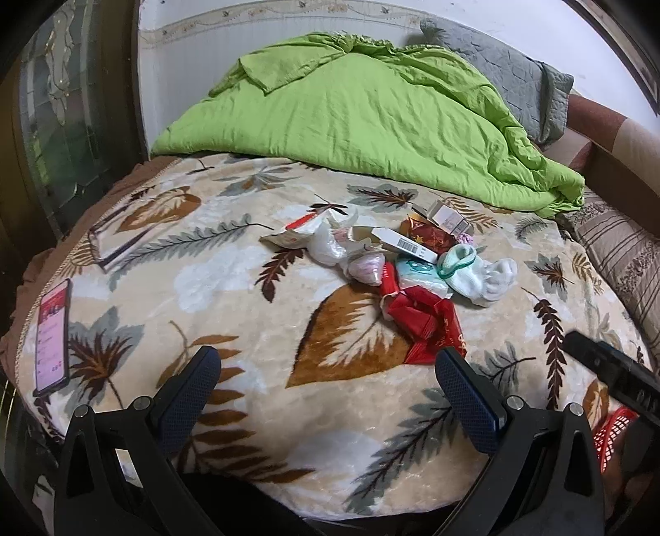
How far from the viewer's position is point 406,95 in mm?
490

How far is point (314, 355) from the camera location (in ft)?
0.700

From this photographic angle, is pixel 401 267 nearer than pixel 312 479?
No

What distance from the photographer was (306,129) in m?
0.476

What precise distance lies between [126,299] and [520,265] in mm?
565

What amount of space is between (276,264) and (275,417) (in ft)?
0.521

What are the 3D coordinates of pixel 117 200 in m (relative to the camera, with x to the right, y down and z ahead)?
(-0.372, -0.132, 0.318)

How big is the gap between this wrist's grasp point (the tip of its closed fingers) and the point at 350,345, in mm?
101

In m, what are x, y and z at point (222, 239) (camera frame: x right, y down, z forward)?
(-0.129, -0.043, 0.289)

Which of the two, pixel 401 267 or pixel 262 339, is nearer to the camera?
pixel 262 339

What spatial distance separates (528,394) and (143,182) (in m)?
0.662

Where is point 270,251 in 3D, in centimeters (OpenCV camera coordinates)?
(-6.7, -2.7, 28.5)

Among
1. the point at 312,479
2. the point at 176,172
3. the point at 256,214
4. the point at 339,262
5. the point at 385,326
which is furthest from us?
the point at 176,172

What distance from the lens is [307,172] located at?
421 millimetres

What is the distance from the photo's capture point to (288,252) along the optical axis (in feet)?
0.950

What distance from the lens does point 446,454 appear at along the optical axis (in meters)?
0.168

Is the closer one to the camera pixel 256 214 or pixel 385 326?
pixel 385 326

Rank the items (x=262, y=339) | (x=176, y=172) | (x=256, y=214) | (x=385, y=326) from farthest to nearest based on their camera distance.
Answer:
(x=176, y=172) → (x=256, y=214) → (x=385, y=326) → (x=262, y=339)

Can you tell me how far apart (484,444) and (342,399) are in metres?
0.147

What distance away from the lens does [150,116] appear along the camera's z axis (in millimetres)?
728

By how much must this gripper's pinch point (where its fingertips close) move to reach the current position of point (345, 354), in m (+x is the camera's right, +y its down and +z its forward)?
(0.015, 0.036, 0.087)

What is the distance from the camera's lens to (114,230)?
273 mm

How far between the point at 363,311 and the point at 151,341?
0.214 metres

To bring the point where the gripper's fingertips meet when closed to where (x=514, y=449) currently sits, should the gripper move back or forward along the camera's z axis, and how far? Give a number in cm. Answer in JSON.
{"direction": "back", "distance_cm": 8.8}

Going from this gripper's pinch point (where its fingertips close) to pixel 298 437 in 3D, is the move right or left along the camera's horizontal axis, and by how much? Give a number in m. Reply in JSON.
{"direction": "left", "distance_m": 0.023}

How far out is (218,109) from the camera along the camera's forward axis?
1.476 ft

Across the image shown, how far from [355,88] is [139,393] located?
25.85 inches
